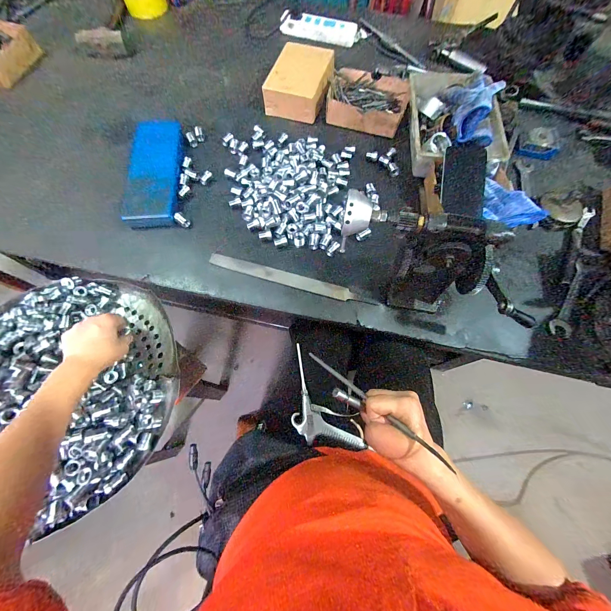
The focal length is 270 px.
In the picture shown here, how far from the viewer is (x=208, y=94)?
66.9 centimetres

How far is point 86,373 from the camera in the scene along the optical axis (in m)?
0.358

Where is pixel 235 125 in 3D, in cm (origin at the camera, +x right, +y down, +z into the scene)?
(-15.8, -40.8, 61.0)

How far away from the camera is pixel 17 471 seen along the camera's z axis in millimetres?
254

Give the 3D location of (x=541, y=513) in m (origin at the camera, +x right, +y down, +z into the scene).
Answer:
(0.795, 0.700, 0.909)

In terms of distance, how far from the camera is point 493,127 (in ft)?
1.731

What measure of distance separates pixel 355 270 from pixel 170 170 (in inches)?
16.42

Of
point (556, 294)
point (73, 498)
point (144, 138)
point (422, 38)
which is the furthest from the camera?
point (422, 38)

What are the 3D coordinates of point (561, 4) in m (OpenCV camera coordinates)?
(0.605, -0.713, 0.638)

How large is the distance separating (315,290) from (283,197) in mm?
176

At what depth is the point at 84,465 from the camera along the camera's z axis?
1.203 ft

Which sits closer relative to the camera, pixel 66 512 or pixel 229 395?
pixel 66 512

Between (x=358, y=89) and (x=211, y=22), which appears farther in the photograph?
(x=211, y=22)

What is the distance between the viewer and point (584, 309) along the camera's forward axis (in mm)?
461

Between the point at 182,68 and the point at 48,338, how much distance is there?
723 millimetres

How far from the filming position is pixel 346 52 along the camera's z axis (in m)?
0.726

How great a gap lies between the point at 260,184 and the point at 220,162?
11.4 cm

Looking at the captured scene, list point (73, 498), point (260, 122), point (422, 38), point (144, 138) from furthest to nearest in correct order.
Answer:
point (422, 38) > point (260, 122) > point (144, 138) > point (73, 498)

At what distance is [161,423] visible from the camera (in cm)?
41.9

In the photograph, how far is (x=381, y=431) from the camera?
0.283 m

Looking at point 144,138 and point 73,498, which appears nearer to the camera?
point 73,498

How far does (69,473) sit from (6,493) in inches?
5.35

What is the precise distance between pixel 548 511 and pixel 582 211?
994 mm
